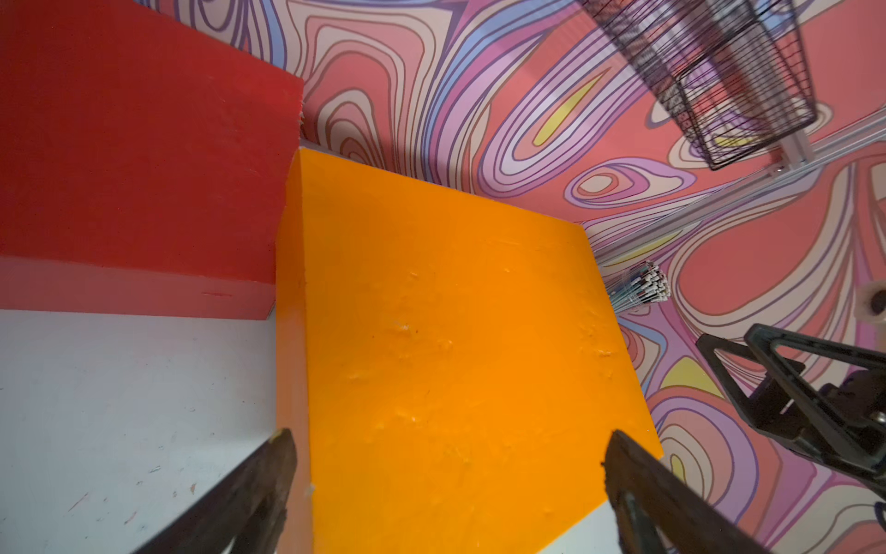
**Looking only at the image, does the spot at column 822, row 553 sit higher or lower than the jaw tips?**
Lower

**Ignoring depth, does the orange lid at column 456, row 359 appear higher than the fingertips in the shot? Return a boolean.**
True

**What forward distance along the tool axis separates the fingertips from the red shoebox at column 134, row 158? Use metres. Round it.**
0.19 m

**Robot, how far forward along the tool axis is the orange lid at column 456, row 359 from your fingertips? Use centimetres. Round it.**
10 cm

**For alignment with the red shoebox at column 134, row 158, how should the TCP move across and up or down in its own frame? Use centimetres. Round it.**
24 cm to the left, then 5 cm up

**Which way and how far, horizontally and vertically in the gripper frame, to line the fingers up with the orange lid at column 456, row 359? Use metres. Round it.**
0.01 m to the right, then 0.05 m down

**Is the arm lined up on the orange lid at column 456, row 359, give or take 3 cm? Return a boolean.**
False

